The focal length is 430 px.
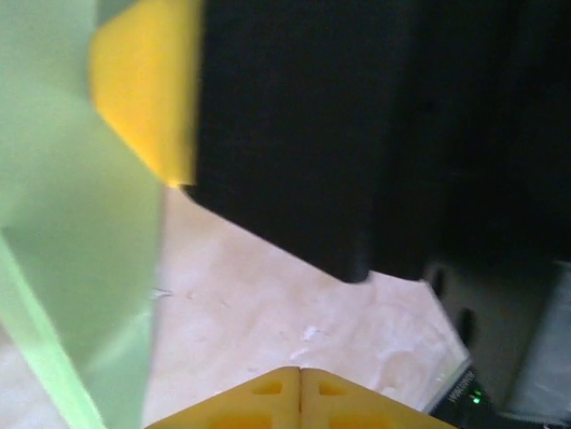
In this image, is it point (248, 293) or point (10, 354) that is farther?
point (248, 293)

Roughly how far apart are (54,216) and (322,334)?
124mm

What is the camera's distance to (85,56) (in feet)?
0.30

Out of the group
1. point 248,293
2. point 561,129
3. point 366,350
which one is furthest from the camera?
point 366,350

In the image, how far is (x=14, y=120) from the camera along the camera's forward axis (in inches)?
3.36

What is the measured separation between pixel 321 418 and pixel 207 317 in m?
0.07

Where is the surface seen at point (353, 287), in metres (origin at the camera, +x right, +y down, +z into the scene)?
(0.031, 0.033, 0.192)

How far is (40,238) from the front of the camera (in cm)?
9.4

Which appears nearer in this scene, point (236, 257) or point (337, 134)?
point (337, 134)

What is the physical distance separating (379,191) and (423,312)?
219 millimetres

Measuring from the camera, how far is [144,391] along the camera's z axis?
12.3 centimetres

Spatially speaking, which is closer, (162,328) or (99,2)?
(99,2)

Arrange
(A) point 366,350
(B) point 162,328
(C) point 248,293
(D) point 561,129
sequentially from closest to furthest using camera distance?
(D) point 561,129
(B) point 162,328
(C) point 248,293
(A) point 366,350

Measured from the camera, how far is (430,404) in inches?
12.51

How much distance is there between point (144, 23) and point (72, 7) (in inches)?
1.19

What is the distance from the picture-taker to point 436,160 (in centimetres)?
6.2

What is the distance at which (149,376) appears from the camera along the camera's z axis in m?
0.12

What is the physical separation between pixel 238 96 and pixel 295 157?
0.041 ft

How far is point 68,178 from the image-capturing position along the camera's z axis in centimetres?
9.5

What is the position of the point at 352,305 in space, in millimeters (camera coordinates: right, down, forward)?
(32, 43, 197)

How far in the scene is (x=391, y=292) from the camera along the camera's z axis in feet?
0.73

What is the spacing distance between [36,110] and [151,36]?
0.04 meters

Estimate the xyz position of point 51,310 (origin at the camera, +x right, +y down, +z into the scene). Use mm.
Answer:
(-55, 23, 99)
